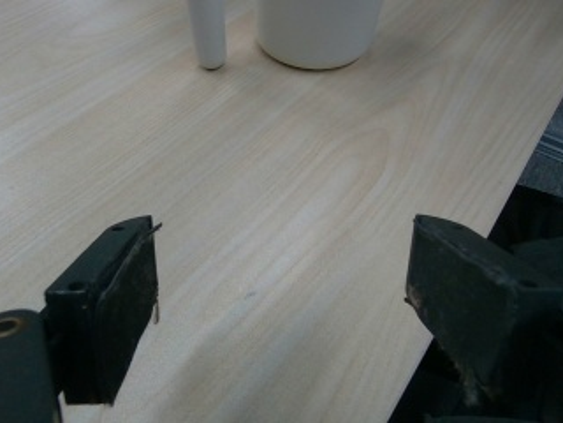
depth to point 461,62:
0.234 meters
camera-to-cup at pixel 319,32 distance:
0.201 meters
depth order point 248,305 vs point 516,379 - farther:
Point 248,305
closest to lens, point 30,133 or point 465,85:
Point 30,133
the cup at pixel 319,32 distance from point 516,379:
0.180 meters
farther target (point 16,150, point 504,362):
Point 16,150
distance point 504,362 to point 16,150:
0.204 meters
